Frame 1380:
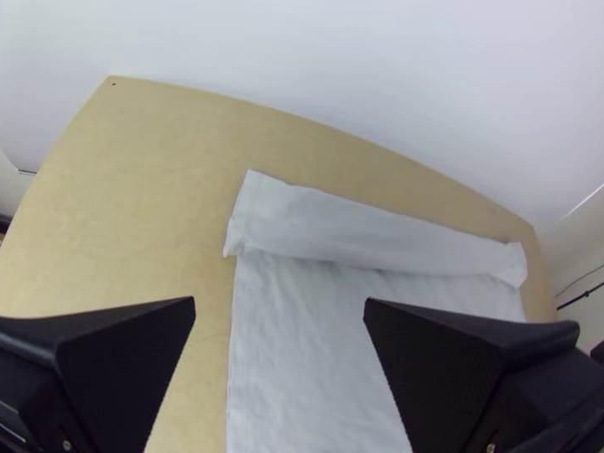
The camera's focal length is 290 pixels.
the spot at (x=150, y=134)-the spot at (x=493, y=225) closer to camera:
spot at (x=150, y=134)
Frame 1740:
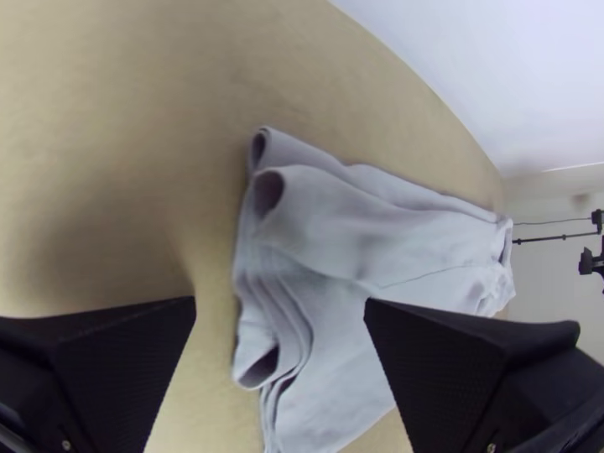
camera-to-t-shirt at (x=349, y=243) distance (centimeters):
13.6
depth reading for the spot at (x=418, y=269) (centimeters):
20.0
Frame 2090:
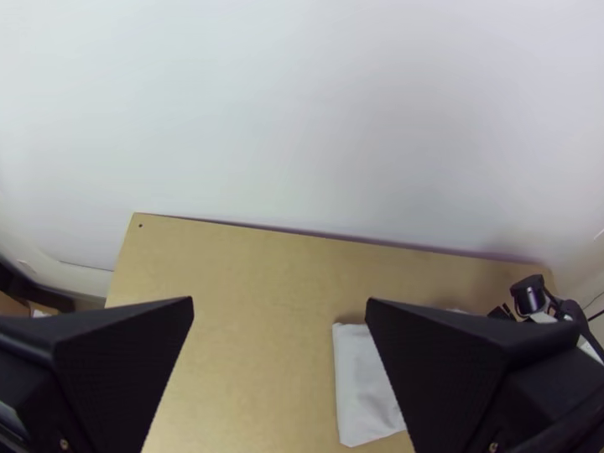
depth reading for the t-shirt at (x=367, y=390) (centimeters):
40.8
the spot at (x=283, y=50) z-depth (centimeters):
27.2
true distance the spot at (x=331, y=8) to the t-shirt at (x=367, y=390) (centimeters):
52.2
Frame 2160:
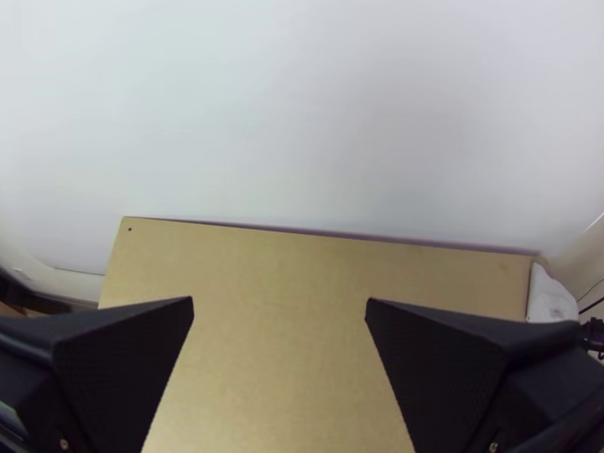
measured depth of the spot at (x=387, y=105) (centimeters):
33.9
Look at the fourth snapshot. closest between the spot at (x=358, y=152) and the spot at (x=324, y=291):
spot at (x=358, y=152)
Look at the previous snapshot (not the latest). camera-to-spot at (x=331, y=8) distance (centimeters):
23.1
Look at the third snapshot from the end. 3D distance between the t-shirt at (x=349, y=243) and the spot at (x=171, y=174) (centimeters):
8.5
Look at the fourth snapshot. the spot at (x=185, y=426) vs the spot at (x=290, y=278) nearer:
spot at (x=185, y=426)
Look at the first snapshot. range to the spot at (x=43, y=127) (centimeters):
44.0
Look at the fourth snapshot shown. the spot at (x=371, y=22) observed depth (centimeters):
24.5
